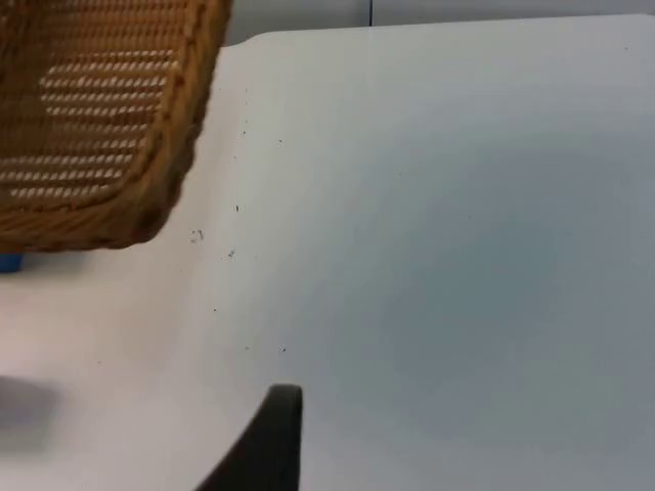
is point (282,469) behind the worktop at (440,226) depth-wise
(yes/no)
No.
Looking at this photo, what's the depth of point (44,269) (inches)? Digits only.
20.2
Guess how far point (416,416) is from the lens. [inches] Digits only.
16.4
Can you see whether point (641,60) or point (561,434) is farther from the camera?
point (641,60)
